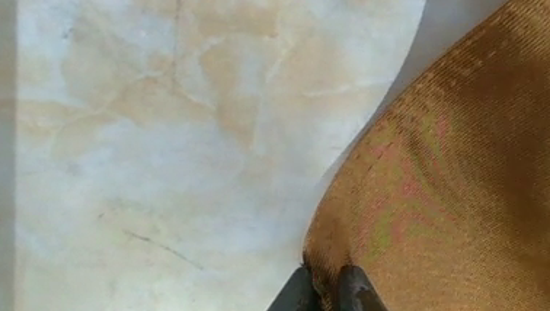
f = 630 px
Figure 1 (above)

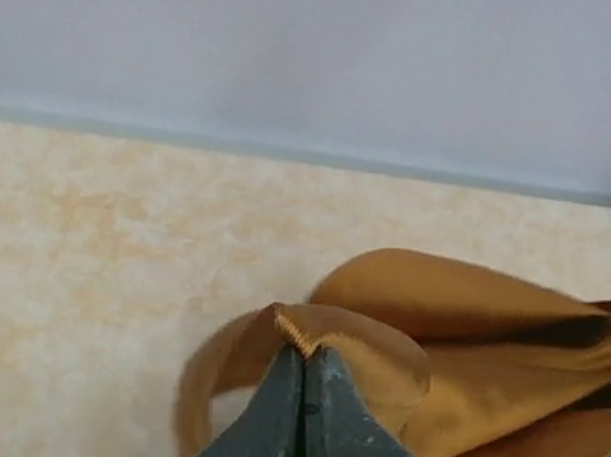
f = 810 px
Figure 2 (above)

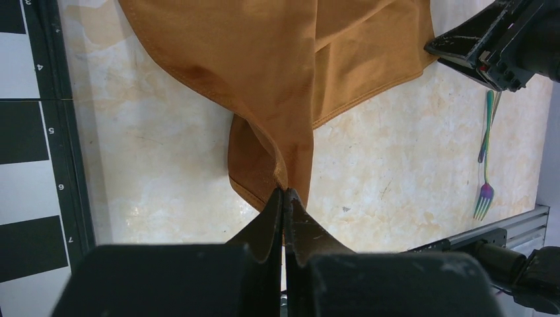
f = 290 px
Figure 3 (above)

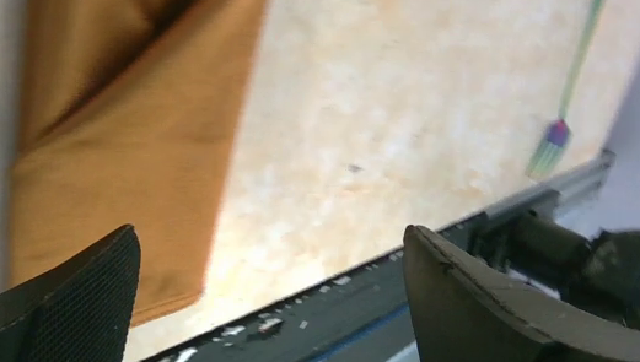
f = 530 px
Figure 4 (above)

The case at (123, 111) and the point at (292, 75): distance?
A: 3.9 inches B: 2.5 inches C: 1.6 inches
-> A
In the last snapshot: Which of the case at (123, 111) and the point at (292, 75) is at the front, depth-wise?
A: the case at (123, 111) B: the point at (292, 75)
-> A
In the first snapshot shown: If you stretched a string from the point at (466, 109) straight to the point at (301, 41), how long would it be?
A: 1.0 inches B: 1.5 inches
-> B
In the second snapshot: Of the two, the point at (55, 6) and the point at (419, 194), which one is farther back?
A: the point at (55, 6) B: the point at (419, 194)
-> B
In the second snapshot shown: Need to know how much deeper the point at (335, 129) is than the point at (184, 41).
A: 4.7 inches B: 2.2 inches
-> A
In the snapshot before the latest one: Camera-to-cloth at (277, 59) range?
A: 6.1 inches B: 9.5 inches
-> B
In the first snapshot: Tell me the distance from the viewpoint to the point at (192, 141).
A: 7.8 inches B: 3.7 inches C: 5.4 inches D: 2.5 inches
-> C
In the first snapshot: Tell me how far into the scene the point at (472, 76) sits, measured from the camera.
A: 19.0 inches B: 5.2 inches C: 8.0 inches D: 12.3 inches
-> B
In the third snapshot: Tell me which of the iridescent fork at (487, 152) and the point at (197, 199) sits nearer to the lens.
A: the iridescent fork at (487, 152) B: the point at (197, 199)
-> B
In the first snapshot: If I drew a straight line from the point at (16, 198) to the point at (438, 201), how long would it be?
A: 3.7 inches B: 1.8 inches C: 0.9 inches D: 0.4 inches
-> A
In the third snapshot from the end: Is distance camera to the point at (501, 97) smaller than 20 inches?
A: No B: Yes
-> A
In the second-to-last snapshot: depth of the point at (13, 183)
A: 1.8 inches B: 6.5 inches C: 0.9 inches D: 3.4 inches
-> B
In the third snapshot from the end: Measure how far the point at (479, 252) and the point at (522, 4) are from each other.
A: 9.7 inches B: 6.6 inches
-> A
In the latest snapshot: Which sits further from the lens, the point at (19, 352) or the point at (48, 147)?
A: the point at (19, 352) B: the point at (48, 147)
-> B
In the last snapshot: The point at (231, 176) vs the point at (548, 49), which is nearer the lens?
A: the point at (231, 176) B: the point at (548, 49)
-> A
